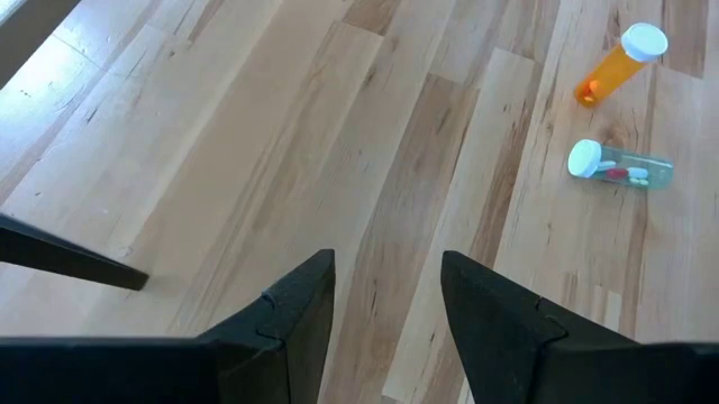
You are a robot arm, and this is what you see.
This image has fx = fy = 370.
Tell me the along-axis distance from the gripper's tips to the orange medicine bottle at (643, 46). Use a full sentence.
=> To be level with the orange medicine bottle at (643, 46), the gripper must still advance 15.7 cm.
does the tool need to go right to center on the orange medicine bottle at (643, 46)
Write 1 for yes and 0 for no.
=> 1
